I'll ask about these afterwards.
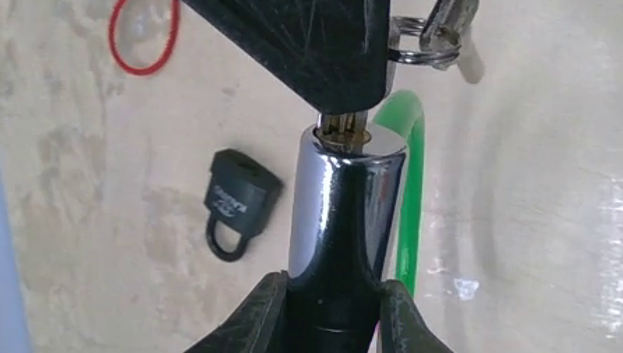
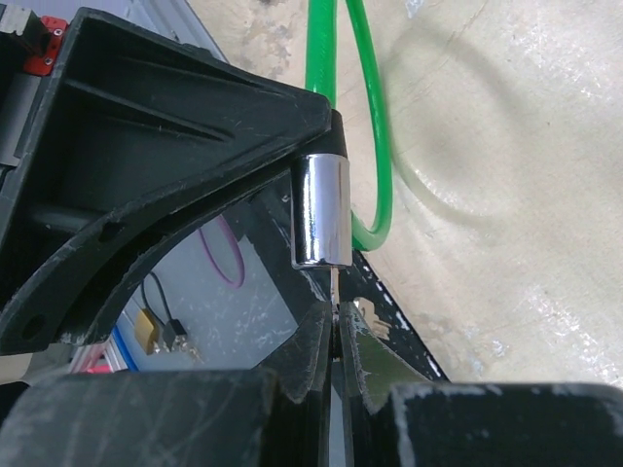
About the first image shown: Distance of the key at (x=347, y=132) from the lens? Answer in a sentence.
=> The z-distance from the camera to the key at (x=347, y=132) is 112 mm.
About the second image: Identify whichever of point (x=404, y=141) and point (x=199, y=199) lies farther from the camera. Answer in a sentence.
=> Depth comparison of point (x=404, y=141) and point (x=199, y=199): the farther is point (x=404, y=141).
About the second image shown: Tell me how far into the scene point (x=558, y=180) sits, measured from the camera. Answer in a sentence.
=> The z-distance from the camera to point (x=558, y=180) is 273 mm.
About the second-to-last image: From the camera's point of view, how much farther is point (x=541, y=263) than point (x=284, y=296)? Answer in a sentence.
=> The depth of point (x=541, y=263) exceeds that of point (x=284, y=296) by 239 mm.
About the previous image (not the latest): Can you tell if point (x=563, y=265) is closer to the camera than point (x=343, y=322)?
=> no
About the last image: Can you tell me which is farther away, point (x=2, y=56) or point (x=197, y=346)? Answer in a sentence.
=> Between point (x=2, y=56) and point (x=197, y=346), the greater distance from the camera belongs to point (x=197, y=346).
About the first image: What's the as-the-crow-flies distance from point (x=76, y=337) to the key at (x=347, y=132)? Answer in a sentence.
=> The key at (x=347, y=132) lies at a distance from point (x=76, y=337) of about 623 mm.
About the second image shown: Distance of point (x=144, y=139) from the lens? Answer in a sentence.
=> The camera's distance to point (x=144, y=139) comes out to 138 mm.
